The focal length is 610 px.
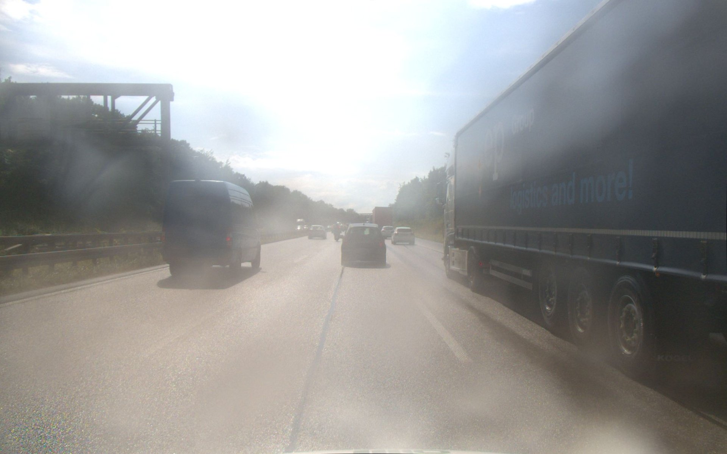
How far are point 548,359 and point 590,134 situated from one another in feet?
8.66

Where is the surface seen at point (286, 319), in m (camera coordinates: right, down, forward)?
(-1.39, 1.54, 10.25)

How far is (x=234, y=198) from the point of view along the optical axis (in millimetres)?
17630

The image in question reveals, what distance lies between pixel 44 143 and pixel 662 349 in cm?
3010

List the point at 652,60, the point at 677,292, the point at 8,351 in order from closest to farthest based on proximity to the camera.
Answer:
the point at 677,292, the point at 652,60, the point at 8,351

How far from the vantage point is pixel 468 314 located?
11018 millimetres

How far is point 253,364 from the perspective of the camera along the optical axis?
6760 mm

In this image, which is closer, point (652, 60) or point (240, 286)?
point (652, 60)

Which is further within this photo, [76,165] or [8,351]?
[76,165]

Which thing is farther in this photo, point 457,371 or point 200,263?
point 200,263

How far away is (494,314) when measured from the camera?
11095 millimetres

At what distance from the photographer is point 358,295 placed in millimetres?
13510

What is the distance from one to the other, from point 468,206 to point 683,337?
1015cm

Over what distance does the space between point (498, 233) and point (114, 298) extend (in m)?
7.96

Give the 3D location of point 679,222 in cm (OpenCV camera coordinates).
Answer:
(270, -1, 532)

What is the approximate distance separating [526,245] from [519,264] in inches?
59.8

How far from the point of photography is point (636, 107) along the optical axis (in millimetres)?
6212

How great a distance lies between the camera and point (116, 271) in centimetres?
1858

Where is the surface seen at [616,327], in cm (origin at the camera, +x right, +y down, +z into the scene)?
(274, 110, 679)

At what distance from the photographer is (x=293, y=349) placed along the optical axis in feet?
25.4

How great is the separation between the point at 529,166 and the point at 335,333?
4.07 m

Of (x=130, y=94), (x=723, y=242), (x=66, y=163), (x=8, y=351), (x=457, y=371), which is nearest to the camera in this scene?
(x=723, y=242)

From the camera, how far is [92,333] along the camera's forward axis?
8.77 meters
